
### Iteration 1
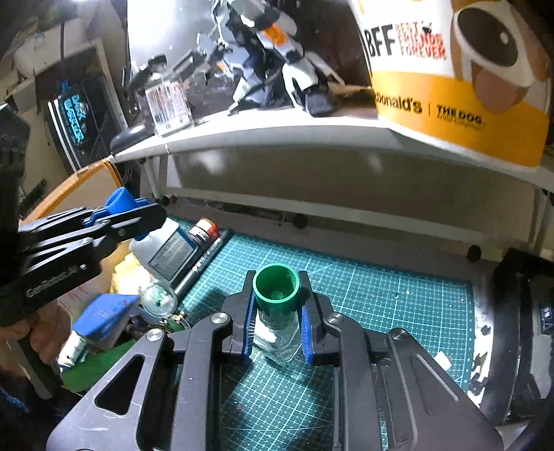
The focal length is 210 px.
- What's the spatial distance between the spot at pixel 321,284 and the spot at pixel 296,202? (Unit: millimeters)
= 111
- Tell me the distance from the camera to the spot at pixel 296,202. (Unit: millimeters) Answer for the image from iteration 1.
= 268

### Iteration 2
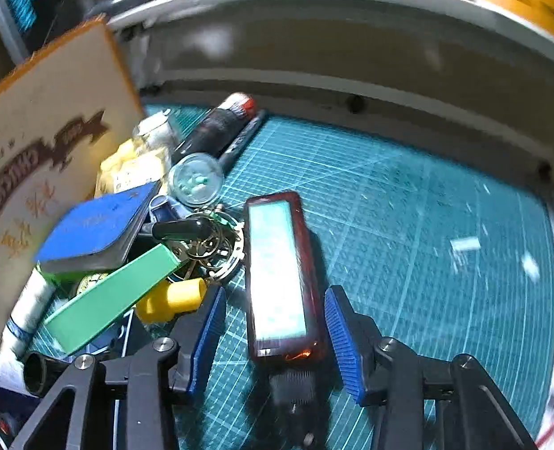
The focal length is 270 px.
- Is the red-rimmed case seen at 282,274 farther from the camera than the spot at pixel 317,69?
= No.
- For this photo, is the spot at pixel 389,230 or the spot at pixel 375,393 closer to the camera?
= spot at pixel 375,393
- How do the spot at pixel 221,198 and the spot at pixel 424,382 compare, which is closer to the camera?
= spot at pixel 424,382

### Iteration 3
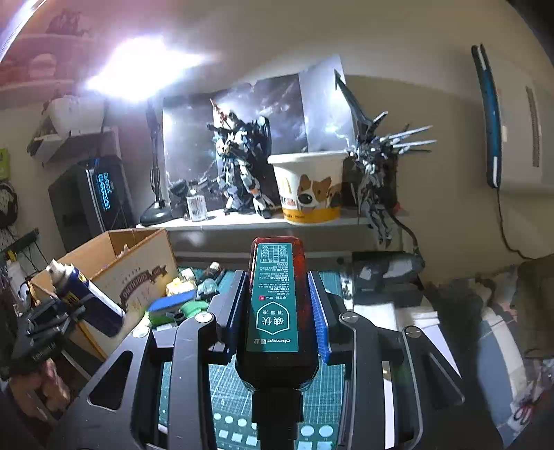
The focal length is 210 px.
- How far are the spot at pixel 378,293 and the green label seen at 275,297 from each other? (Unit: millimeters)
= 331
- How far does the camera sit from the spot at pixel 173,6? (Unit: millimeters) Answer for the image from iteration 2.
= 183
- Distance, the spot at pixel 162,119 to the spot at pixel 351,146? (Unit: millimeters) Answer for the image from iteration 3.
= 551
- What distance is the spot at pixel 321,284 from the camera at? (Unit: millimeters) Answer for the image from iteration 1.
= 199
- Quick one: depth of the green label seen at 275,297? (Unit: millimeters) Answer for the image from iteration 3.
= 103
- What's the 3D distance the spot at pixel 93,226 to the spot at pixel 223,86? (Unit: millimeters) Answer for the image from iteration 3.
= 644
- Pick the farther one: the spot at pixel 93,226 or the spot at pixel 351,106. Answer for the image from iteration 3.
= spot at pixel 93,226
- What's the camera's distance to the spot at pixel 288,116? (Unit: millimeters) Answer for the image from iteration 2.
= 269
